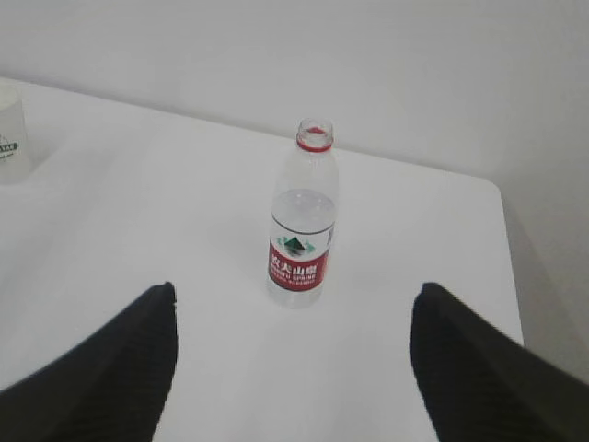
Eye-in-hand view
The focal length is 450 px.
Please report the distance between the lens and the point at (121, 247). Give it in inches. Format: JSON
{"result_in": 21.2}

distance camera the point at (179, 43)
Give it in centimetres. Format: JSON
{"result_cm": 71.9}

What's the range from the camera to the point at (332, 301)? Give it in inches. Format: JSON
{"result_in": 20.1}

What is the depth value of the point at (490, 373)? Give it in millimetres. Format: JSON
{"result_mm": 78}

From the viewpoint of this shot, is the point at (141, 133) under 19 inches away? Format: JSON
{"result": false}

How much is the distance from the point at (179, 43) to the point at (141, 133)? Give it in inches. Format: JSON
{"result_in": 6.1}

